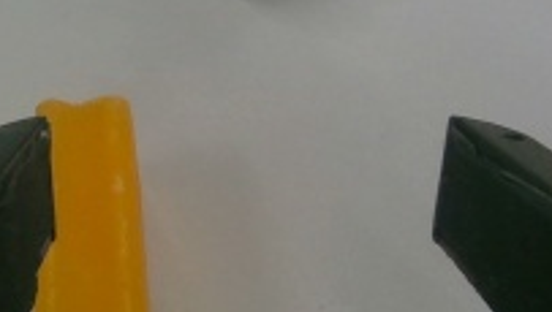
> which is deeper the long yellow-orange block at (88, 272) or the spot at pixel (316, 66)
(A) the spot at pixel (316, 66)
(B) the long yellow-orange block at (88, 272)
(A)
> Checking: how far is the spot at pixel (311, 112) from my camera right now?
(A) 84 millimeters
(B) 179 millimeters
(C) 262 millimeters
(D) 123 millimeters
(C)
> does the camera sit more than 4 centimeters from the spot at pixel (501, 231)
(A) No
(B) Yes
(B)
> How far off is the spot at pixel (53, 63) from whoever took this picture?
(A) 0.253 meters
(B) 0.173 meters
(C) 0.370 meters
(A)
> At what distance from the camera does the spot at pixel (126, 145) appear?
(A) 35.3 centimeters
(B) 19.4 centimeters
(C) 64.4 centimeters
(B)
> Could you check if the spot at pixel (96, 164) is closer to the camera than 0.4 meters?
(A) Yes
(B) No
(A)
